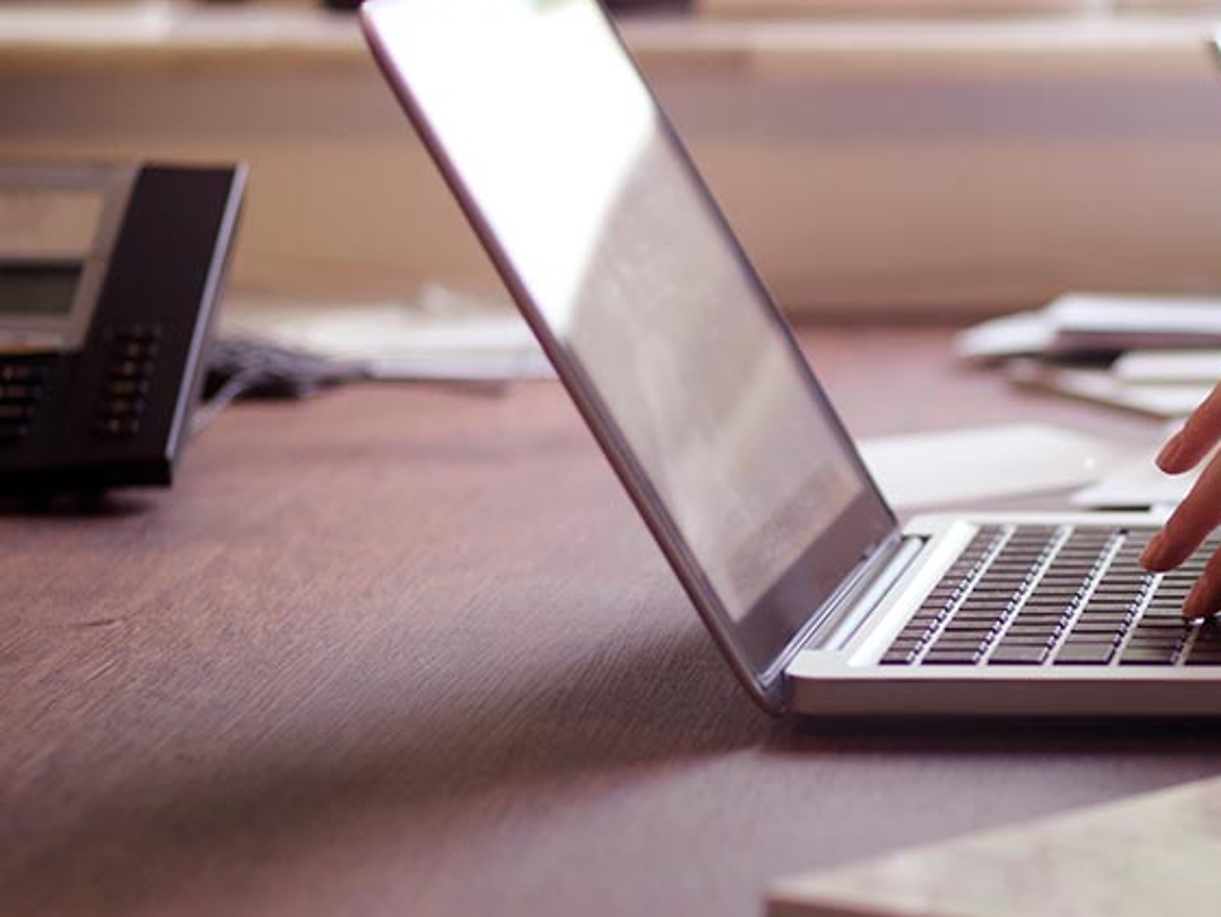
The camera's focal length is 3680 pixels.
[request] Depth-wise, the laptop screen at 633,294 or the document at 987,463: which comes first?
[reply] laptop screen
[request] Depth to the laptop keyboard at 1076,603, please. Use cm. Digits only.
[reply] 106.3
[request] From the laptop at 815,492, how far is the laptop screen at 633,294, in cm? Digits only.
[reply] 9.8
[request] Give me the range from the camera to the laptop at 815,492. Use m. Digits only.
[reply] 1.117
